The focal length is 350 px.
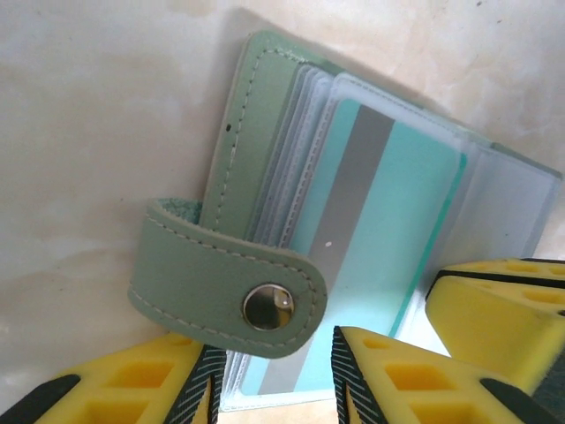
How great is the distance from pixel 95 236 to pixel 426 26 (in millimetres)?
108

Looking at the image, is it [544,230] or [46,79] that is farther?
[544,230]

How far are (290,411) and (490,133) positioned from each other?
127 mm

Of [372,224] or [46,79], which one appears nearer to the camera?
[46,79]

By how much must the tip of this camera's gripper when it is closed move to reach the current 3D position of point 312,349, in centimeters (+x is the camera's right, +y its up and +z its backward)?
(1.0, -0.8, -1.5)

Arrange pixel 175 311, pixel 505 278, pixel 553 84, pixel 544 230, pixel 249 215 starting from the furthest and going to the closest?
pixel 544 230
pixel 553 84
pixel 505 278
pixel 249 215
pixel 175 311

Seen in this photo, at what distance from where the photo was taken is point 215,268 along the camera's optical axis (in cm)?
6.3

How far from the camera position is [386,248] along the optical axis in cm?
11.0

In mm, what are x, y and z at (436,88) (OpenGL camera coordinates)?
(52, 41, -111)

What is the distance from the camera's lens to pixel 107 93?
71mm

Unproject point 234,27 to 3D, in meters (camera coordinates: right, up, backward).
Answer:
(-0.010, 0.043, -0.078)

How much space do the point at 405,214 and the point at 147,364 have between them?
84 millimetres

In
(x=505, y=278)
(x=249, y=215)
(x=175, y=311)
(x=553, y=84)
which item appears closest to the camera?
(x=175, y=311)

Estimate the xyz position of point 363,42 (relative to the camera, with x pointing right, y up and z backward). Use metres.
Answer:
(0.024, 0.047, -0.094)

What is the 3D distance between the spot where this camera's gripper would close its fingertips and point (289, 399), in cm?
3.6

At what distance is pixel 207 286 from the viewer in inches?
2.51

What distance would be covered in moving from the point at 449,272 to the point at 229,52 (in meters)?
0.103

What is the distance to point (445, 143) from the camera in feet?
0.369

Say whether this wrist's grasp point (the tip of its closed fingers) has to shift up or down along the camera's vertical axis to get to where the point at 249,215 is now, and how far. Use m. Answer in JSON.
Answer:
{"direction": "up", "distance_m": 0.034}

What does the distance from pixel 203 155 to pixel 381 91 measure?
54 millimetres

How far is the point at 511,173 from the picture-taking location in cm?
13.7

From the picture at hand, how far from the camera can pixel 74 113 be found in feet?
0.227

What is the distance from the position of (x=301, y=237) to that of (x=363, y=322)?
0.141 ft

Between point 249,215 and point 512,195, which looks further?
point 512,195

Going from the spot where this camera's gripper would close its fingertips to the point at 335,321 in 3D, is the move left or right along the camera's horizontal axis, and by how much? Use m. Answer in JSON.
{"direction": "right", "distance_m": 0.018}

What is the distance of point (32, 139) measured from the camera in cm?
6.7

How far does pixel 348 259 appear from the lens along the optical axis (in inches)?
4.06
